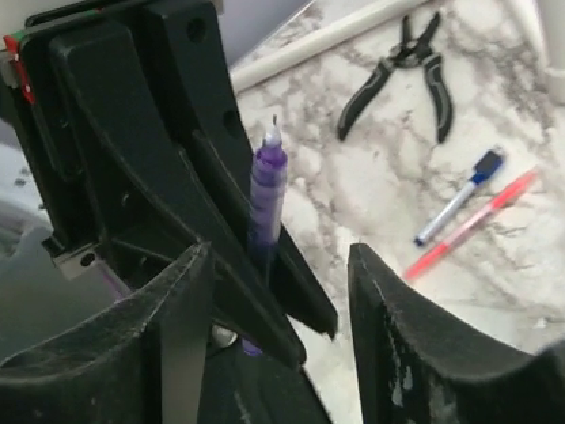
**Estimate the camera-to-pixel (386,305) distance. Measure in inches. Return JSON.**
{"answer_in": 3.8}

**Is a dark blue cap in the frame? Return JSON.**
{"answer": true}

